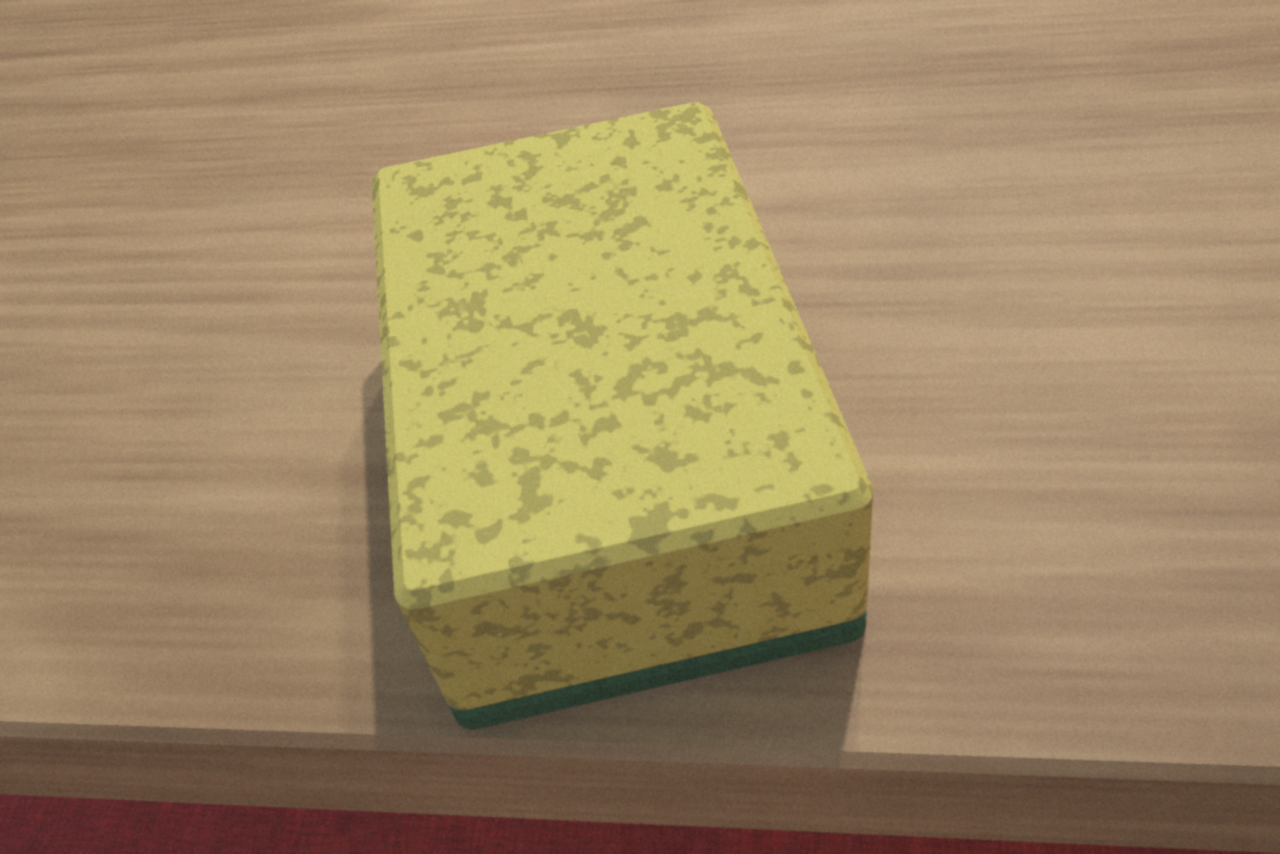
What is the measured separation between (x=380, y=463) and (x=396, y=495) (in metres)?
0.061

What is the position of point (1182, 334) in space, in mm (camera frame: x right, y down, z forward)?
(111, -19, 237)

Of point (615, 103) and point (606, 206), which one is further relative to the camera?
point (615, 103)

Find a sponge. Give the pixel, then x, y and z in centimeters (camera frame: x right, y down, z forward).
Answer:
(605, 422), at (-0.5, -0.1, 18.5)

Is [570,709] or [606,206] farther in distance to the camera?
[606,206]

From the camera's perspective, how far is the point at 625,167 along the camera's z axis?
0.752 feet

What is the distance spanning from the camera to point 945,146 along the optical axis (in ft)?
0.944

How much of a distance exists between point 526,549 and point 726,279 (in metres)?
0.064

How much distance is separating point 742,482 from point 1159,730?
7.8 centimetres

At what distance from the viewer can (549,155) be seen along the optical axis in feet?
0.771

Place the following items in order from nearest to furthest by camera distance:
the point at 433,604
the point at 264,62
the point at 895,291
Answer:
1. the point at 433,604
2. the point at 895,291
3. the point at 264,62

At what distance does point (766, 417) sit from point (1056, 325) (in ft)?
0.306

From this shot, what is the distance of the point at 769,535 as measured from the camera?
0.560 ft

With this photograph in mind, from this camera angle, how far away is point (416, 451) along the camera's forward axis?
0.608ft

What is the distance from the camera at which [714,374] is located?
18.9 centimetres

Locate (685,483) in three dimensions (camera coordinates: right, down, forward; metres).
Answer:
(0.007, 0.009, 0.174)

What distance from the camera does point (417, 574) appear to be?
0.554 ft

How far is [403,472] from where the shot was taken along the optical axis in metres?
0.183
